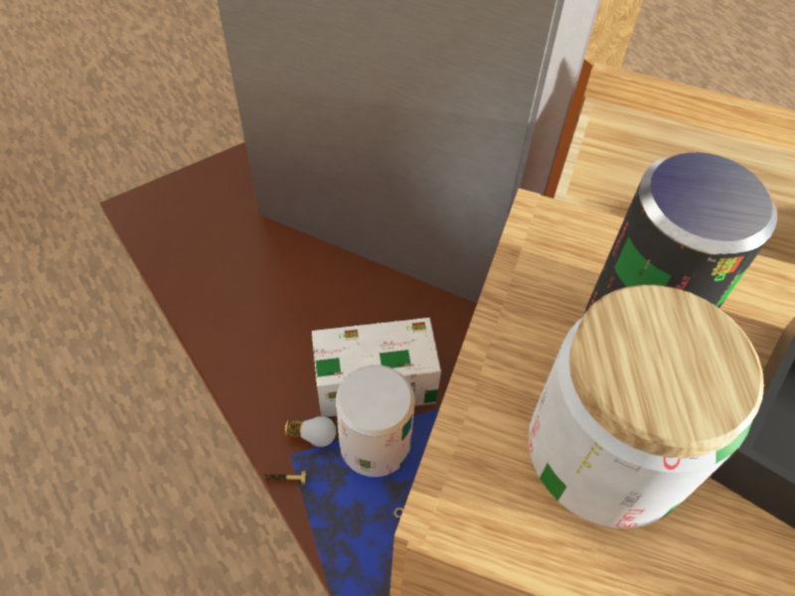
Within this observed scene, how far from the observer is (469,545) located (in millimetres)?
376

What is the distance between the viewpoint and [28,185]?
7.216 feet

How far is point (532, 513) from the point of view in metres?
0.39

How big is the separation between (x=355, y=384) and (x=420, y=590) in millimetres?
274

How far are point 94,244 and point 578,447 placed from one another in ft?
6.55

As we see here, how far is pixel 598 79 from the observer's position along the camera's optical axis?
2.056 feet

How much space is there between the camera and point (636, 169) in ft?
2.23

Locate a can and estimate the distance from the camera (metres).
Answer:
[375, 419], 0.667 metres

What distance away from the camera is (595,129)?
0.66 metres

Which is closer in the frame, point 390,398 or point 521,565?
point 521,565

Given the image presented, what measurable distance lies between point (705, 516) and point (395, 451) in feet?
1.18

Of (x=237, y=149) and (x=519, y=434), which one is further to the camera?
(x=237, y=149)

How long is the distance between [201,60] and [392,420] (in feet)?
7.26

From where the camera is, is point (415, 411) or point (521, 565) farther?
point (415, 411)

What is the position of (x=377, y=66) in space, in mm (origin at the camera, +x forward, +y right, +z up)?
(664, -19, 211)

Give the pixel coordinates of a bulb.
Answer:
(313, 430)

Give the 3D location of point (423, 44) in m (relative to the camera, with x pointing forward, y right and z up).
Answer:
(0.622, 0.022, 0.217)

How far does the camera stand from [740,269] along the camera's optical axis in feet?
1.16

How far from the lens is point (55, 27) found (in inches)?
103.62
